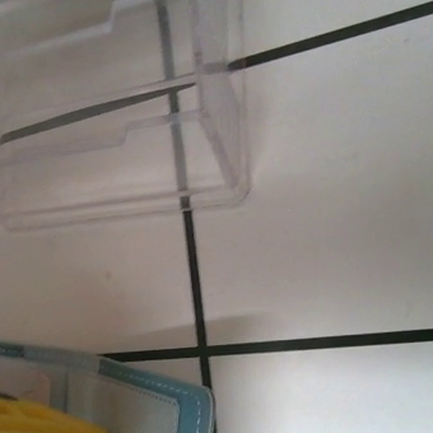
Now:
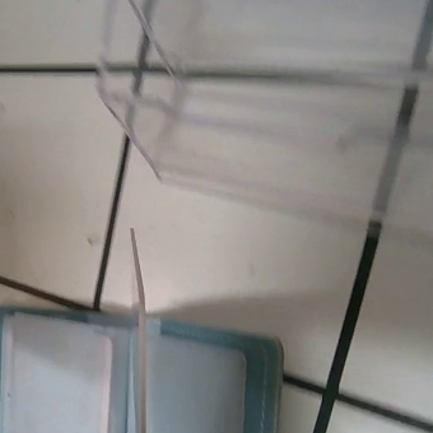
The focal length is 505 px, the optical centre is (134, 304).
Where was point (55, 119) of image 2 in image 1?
out of view
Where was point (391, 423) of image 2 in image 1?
[258, 354]
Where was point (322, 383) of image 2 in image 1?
[196, 345]
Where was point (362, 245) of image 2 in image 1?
[182, 222]
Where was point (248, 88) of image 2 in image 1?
[55, 132]
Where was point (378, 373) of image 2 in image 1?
[233, 318]
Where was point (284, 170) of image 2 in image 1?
[104, 184]
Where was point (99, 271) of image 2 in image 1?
out of view
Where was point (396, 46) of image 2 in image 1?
[150, 67]
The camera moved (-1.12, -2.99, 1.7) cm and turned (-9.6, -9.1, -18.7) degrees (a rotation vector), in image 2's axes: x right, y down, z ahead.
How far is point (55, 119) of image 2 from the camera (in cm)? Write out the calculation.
Same point in image 1: out of view, so can't triangulate
Depth by eye ≈ 22.5 cm
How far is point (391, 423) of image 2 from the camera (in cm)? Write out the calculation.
Same point in image 1: (258, 354)
Lens distortion: small
Corrected for the turn = (258, 354) rotated by (9.6, 9.1, 18.7) degrees = (334, 323)
Disparity in y = 323 - 423 = -100 px
Pixels from centre = 323 - 304 = 19 px
Depth = (focal length × move down - pixels from centre × move ahead) / disparity = (505 × (-2.99) - 19 × 1.7) / (-100) = (-1509.95 - 32.3) / (-100) = -1542.25 / (-100) = 15.4 cm
